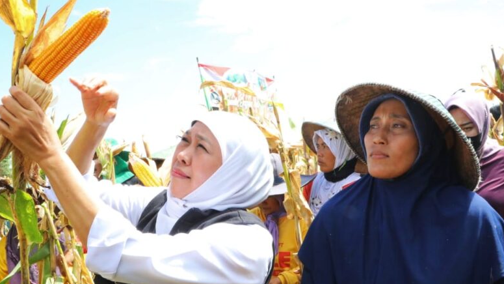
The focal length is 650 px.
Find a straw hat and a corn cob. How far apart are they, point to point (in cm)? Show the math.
Straw hat: at (429, 102), depth ≈ 156.3 cm
Corn cob: at (69, 45), depth ≈ 111.2 cm
Offset in the image plane ≈ 76.7 cm
Depth offset = 156.3 - 111.2 = 45.1 cm
Total distance = √(offset in the image plane² + depth offset²) = √(76.7² + 45.1²) = 89.0 cm
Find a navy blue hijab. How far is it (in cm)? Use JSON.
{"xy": [405, 232], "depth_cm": 158.1}
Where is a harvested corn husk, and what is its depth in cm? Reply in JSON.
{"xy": [45, 72], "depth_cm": 114.7}
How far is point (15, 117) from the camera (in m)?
1.142
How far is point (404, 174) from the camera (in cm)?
163.2
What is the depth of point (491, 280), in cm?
149.2
